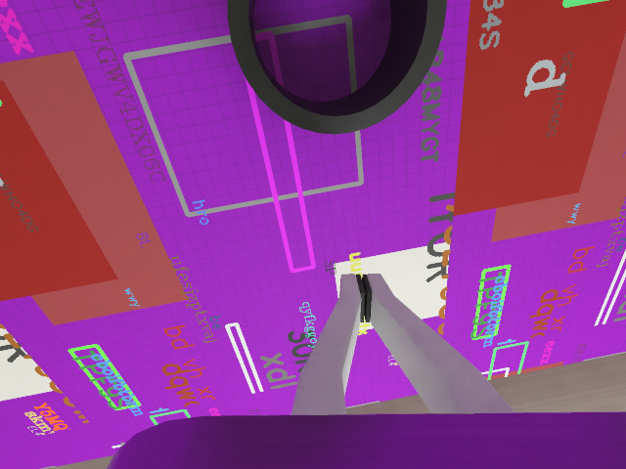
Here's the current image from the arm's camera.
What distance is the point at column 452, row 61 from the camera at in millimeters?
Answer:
Estimated at 195 mm.
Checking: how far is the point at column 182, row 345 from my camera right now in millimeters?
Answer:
It's 285 mm away.
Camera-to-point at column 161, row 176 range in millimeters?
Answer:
Its depth is about 210 mm.
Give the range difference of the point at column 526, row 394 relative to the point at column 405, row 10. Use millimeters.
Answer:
Around 334 mm deeper.
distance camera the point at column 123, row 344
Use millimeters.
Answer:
Approximately 277 mm.
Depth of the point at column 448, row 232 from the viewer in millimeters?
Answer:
Around 257 mm.
